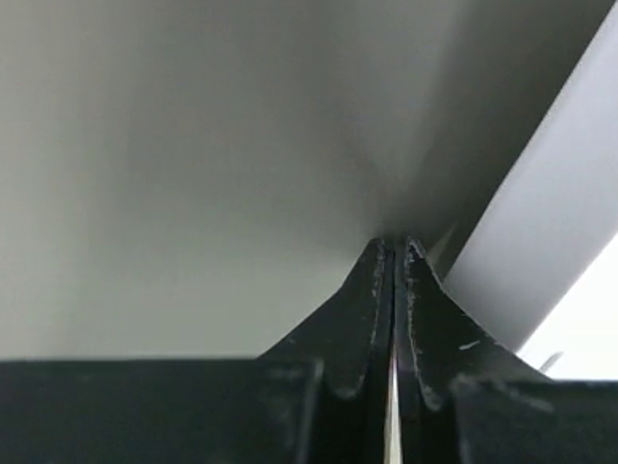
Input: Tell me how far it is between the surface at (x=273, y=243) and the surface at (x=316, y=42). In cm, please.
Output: around 5.3 cm
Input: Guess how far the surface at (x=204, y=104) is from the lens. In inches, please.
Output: around 5.1 in
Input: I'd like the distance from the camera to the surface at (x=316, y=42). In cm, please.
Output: around 11.9 cm
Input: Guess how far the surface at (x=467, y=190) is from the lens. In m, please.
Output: around 0.140 m
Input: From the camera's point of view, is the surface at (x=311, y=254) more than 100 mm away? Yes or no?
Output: yes
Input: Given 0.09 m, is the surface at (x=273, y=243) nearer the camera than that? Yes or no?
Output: no
